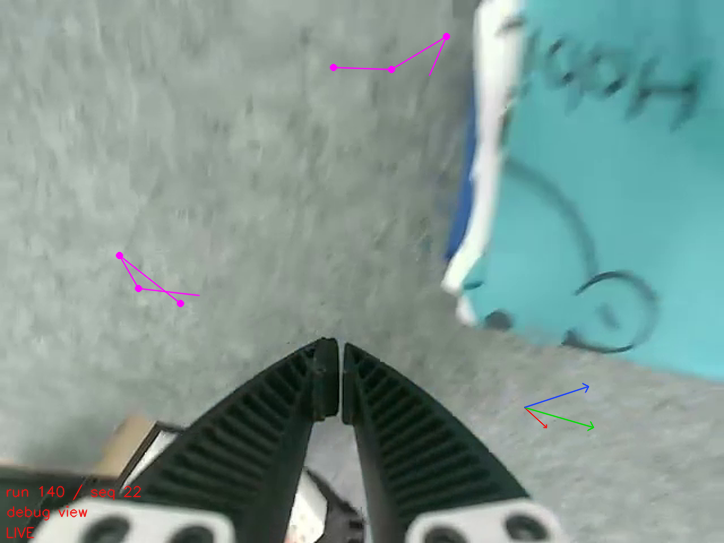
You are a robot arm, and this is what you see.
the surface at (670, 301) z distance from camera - 0.16 m
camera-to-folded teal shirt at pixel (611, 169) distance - 0.15 m
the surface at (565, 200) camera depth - 0.15 m
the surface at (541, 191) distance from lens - 0.15 m
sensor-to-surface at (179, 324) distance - 0.23 m
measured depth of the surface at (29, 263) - 0.22 m
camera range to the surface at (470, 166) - 0.18 m
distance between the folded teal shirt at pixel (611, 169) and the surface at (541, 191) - 0.02 m
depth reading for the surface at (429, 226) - 0.21 m
